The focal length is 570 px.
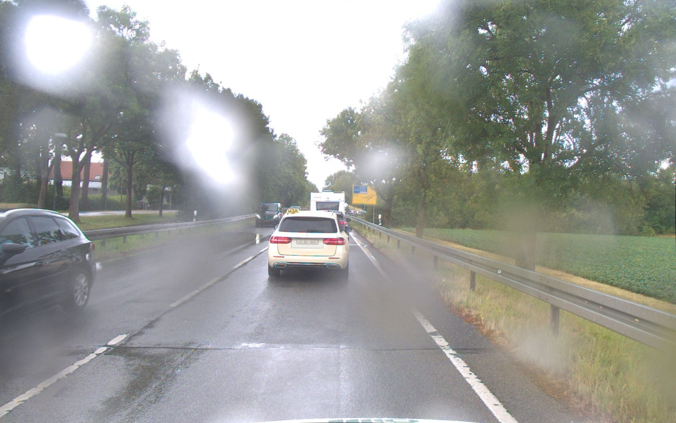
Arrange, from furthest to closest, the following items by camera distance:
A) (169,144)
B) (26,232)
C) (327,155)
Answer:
(327,155) > (169,144) > (26,232)

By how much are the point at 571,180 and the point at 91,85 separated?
26.4 meters

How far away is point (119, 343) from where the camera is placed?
6.41 meters

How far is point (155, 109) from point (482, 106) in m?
25.4

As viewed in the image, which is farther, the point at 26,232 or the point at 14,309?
the point at 26,232

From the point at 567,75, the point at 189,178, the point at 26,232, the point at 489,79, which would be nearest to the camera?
the point at 26,232

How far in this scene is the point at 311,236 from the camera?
470 inches

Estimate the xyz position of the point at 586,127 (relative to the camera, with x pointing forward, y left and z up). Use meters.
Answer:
(12.36, -5.28, 1.68)

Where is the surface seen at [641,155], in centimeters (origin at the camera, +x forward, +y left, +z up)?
(1187, -622, 105)

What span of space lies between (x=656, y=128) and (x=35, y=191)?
71.2 metres

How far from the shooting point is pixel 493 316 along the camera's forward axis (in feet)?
25.9

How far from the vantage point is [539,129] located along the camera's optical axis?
1729 cm

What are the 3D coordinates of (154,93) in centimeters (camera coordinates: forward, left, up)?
(3719, 1241, 710)

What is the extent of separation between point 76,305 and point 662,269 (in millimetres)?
27677

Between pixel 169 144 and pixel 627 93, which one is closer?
pixel 627 93

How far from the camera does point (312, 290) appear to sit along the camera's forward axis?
1104cm

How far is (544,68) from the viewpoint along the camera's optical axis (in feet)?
40.3

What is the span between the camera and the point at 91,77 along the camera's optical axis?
30239mm

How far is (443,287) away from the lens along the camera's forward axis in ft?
35.2

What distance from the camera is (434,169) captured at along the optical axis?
37.8m

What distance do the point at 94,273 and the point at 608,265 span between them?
26.8 m

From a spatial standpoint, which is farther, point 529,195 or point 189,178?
point 189,178

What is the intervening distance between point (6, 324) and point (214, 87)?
44198 millimetres
